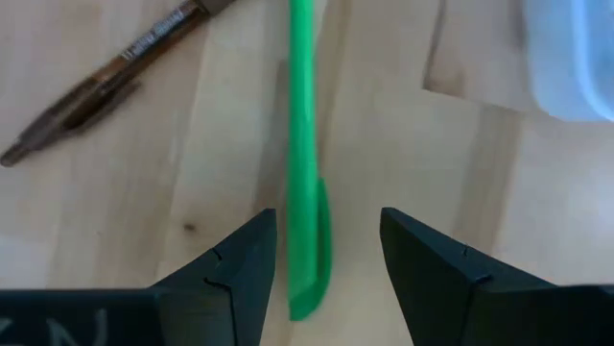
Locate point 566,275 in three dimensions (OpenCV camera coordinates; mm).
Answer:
(106, 41, 125)

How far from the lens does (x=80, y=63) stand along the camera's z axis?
12.3 cm

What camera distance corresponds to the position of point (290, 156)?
0.118 metres

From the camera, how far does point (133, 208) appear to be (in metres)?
0.124

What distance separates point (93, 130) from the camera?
123 mm

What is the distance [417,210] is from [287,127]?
62 millimetres

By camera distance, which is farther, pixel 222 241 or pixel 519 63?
pixel 519 63

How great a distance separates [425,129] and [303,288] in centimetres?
7.8

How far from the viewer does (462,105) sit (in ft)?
0.407

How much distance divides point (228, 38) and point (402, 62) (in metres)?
0.070

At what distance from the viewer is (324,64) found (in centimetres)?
12.3

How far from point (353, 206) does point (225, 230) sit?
5.2 cm

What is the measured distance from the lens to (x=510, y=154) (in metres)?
0.124

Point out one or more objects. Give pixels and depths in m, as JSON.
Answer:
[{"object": "green pen", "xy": [306, 144], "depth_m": 0.117}, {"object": "dark brown pen", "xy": [106, 86], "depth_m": 0.118}]

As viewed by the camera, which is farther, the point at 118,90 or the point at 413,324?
the point at 118,90

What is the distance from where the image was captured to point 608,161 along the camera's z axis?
124 millimetres

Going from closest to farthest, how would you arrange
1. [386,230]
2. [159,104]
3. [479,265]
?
[479,265] < [386,230] < [159,104]

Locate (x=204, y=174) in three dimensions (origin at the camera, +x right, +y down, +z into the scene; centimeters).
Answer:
(-4.0, 0.1, 12.4)
